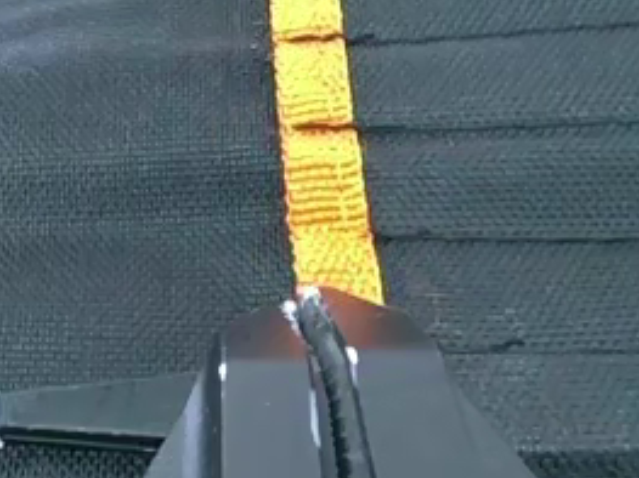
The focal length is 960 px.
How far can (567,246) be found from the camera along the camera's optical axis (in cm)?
12.5

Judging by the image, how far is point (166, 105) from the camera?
0.138 m

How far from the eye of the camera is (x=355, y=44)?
0.471ft

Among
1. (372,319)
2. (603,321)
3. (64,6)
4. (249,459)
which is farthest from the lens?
(64,6)

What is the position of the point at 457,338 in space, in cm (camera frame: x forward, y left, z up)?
(11.7, -1.6, -1.2)

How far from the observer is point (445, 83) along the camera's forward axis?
138mm

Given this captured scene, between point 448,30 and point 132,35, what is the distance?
1.88 inches

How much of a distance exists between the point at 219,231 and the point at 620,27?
66 mm

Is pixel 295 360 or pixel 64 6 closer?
pixel 295 360

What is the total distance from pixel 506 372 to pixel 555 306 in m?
0.012

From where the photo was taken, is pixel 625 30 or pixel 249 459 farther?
pixel 625 30

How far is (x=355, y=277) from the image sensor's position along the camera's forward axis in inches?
4.73

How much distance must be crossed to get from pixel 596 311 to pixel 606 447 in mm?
19

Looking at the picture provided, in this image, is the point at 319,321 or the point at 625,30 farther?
the point at 625,30

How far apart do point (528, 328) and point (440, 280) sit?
12 mm

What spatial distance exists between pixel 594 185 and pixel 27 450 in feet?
0.255

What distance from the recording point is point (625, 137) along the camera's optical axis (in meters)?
0.132

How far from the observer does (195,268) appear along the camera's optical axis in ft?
0.410

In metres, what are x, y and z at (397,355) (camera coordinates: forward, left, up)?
(0.077, -0.006, -0.009)

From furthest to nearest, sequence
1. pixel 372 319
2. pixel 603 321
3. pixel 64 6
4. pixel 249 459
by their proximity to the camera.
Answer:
pixel 64 6, pixel 603 321, pixel 372 319, pixel 249 459

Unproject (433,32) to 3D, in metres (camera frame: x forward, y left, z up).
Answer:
(0.145, -0.016, 0.030)

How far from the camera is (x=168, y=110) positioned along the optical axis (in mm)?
137

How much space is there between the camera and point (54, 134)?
13.3 cm
